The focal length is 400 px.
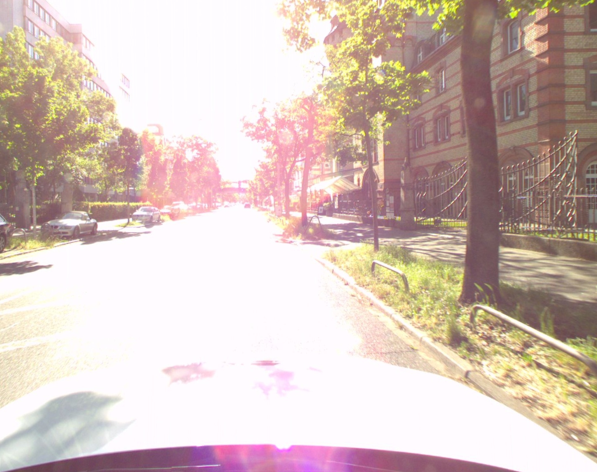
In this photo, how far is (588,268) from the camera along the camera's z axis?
8.12 meters

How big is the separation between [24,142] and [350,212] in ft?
64.6

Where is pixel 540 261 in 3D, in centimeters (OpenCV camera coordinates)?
(478, 45, 894)

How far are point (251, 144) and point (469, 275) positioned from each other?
24.6m

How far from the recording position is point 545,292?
238 inches

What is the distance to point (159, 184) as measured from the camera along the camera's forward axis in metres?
37.9

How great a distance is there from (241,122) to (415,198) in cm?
1454

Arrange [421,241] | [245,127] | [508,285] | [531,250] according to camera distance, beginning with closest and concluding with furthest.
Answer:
[508,285], [531,250], [421,241], [245,127]

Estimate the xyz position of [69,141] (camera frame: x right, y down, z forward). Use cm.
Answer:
(-980, -396, 1548)

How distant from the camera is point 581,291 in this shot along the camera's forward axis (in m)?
6.40

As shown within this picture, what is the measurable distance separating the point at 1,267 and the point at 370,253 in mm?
9711

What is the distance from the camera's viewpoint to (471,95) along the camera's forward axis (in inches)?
206

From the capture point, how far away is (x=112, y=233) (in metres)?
22.6

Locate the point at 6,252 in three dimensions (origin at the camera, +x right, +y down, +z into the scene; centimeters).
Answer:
(-1034, 58, 1286)

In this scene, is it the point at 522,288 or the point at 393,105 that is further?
the point at 393,105

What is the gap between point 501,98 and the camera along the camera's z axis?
2117 centimetres

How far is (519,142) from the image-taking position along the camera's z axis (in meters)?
20.2

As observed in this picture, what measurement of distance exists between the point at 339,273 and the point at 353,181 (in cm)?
3882

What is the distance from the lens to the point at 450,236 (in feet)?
48.4

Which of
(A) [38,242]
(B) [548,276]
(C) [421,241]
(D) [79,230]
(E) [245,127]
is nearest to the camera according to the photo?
(B) [548,276]

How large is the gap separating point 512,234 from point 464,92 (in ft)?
23.5

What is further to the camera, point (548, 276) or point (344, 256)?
point (344, 256)
